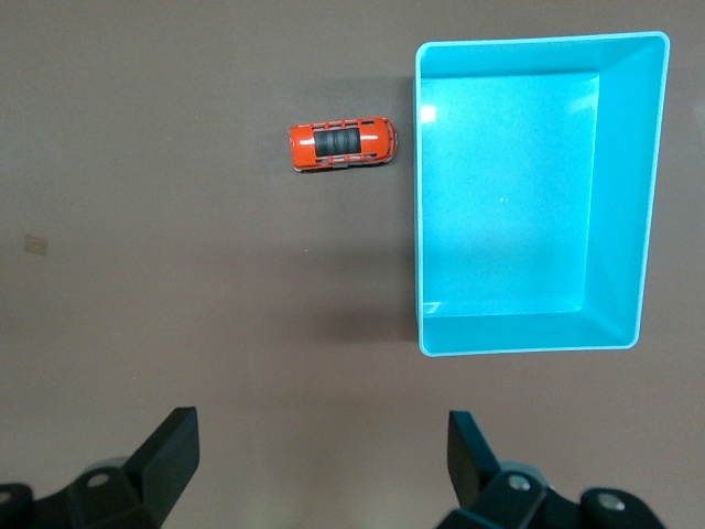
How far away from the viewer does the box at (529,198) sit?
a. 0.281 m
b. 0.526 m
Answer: b. 0.526 m
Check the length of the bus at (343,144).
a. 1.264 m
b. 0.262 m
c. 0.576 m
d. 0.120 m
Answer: d. 0.120 m
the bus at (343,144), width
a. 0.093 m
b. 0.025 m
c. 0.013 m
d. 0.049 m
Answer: d. 0.049 m
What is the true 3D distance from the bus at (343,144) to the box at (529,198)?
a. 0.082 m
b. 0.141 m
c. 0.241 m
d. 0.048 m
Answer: c. 0.241 m
